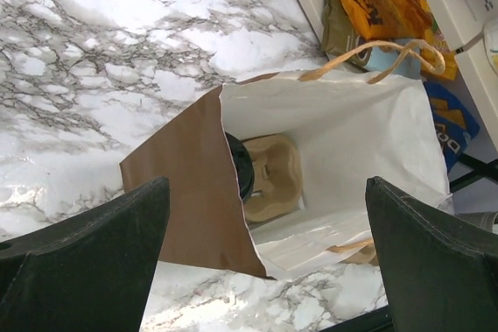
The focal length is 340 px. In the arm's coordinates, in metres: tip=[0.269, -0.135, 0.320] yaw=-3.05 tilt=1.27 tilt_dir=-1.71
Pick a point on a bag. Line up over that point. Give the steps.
Bag: pixel (354, 129)
Going straight down, the gripper lands at: (118, 228)
Offset right in the image ≈ 0.199 m
Offset up in the image ≈ 0.106 m
Image right, in the arm's axes = (cos(yaw), sin(yaw)) = (cos(-3.05), sin(-3.05)) = (-0.996, -0.091)
Image up, in the arm's axes = (-sin(yaw), cos(yaw)) = (0.091, -0.996)
Move = offset right · image right + offset up · image up = 0.199 · (-0.996, -0.091) + 0.106 · (0.091, -0.996) = (-0.189, -0.124) m
New position = tip + move = (0.269, -0.135) + (-0.189, -0.124) = (0.080, -0.259) m
Length of the move = √((-0.189)² + (-0.124)²) = 0.226 m
Already lined up (within 0.02 m)? 0.226 ≥ 0.02, so no
